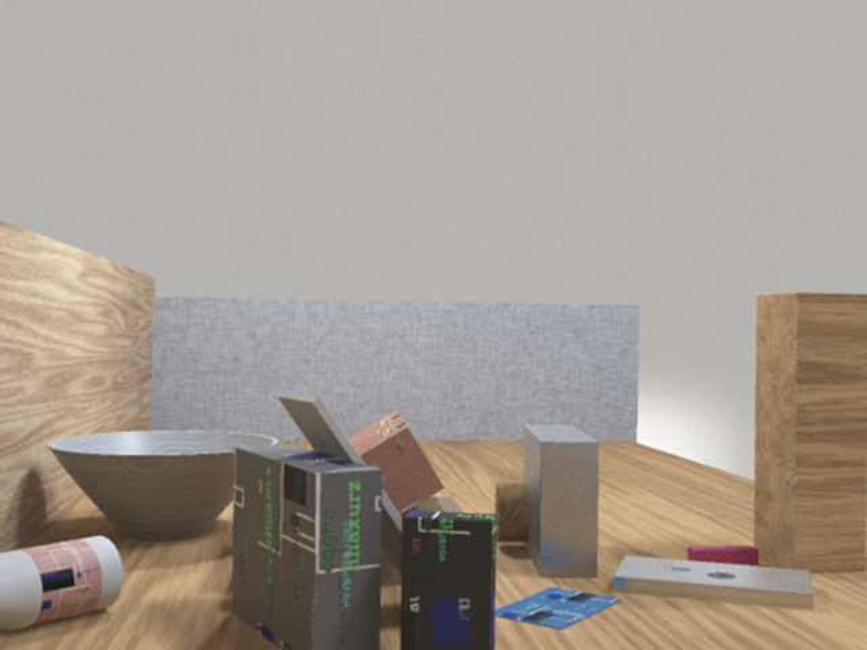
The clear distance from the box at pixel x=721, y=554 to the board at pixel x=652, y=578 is 2.8 cm.
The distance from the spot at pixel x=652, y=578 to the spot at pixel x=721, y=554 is 11.3 cm.
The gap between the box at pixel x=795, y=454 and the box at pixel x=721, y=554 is 1.4 cm.
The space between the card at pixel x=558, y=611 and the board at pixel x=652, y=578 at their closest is 1.6 cm.
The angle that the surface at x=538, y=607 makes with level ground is 0 deg.
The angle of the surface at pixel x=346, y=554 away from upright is 0 deg.
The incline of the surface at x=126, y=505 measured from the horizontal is 50 deg.
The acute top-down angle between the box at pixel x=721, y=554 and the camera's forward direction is 82 deg.
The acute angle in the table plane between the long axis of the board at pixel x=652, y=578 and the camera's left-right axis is 18 deg.
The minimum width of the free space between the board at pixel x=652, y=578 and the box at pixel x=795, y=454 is 3.6 cm.
